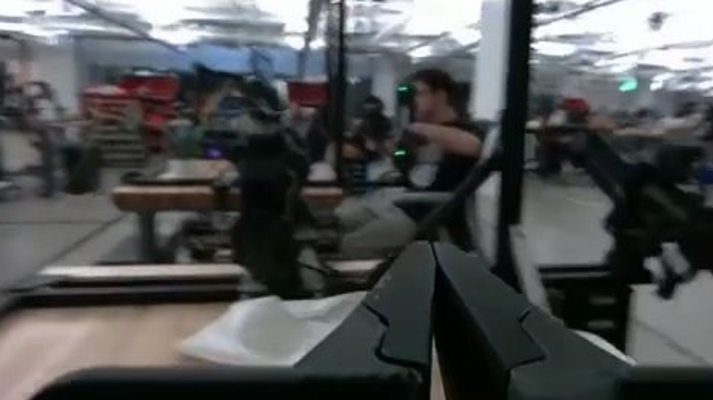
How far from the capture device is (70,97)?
5.40 m

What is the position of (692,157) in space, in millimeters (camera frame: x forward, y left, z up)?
(724, -518, 65)

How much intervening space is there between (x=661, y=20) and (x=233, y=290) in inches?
213.04

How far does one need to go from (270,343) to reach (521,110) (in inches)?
19.86

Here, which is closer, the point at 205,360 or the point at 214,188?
the point at 205,360

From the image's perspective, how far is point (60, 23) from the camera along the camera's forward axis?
207.38 inches

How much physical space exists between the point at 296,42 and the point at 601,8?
10.362ft

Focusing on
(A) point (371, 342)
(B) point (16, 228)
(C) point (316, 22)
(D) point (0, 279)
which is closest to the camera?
(A) point (371, 342)

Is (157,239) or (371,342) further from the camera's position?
(157,239)

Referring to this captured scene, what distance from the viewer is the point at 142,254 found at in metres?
1.89

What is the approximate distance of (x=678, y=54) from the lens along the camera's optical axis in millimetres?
4719

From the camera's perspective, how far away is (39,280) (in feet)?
2.62

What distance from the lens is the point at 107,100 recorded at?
5.38m

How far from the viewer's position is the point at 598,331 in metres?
0.84

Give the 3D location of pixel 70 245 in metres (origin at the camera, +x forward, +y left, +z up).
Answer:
(4.080, 2.232, -0.352)

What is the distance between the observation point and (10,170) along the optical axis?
540.2 cm

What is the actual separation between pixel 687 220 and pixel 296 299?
0.59 meters

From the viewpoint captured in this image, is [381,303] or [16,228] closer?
[381,303]

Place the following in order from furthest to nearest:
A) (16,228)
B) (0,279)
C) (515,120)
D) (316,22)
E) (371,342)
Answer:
1. (316,22)
2. (16,228)
3. (0,279)
4. (515,120)
5. (371,342)

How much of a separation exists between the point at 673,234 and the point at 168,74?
17.821 feet

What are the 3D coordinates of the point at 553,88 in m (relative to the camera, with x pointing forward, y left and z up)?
(5.016, -2.061, 1.165)

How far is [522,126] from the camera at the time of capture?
0.77 meters

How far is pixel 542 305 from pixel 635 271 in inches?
9.79
